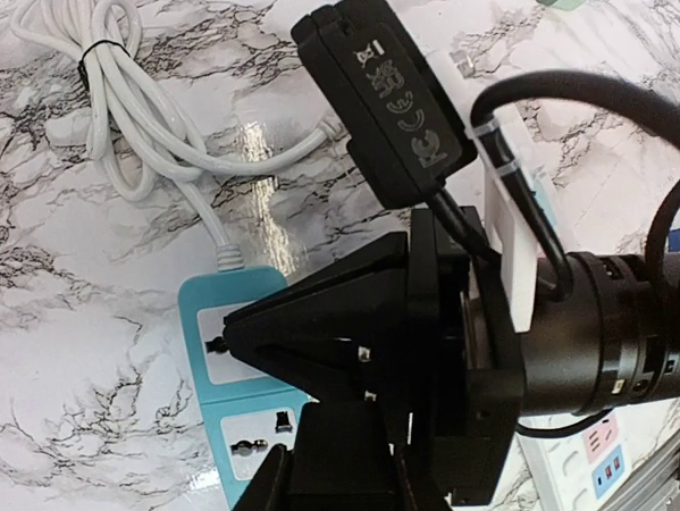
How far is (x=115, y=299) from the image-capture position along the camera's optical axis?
0.174m

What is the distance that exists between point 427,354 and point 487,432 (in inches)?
1.05

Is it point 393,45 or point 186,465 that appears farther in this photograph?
point 186,465

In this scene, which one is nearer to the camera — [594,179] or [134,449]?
[134,449]

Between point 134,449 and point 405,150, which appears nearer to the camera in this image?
point 405,150

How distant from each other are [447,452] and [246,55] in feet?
0.696

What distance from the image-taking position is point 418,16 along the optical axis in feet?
0.717

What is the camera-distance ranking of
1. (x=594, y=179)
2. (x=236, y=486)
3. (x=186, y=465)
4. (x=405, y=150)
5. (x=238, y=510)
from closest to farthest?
(x=238, y=510), (x=405, y=150), (x=236, y=486), (x=186, y=465), (x=594, y=179)

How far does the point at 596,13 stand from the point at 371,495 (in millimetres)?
423

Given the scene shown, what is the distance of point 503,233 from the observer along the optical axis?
0.096 m

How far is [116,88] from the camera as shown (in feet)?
0.485

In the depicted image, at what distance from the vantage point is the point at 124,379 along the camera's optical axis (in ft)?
0.567

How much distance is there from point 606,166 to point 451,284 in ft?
0.776

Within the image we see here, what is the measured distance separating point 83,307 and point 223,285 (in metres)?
0.088

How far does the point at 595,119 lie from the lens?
0.249 m

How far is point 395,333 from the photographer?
0.103 meters

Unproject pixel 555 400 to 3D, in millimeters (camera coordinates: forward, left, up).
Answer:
(100, -67, -44)

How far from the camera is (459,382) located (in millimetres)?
90

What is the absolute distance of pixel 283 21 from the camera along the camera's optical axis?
199mm

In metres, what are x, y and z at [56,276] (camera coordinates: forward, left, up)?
(0.167, 0.152, -0.011)

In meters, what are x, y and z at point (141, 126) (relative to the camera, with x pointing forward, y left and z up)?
(0.156, 0.092, 0.060)

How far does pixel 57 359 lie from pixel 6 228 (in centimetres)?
8.0

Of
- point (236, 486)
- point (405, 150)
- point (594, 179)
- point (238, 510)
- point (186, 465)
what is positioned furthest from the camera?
point (594, 179)
